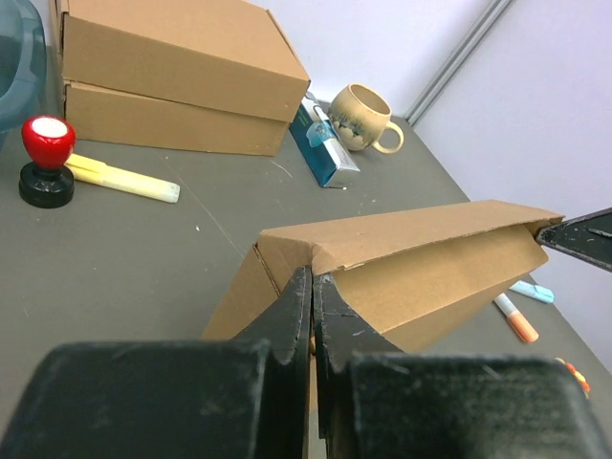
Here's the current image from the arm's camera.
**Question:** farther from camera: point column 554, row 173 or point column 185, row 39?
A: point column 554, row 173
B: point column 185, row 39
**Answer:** A

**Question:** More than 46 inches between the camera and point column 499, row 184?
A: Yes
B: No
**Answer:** B

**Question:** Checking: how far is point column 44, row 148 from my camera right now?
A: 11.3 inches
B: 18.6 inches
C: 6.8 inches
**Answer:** A

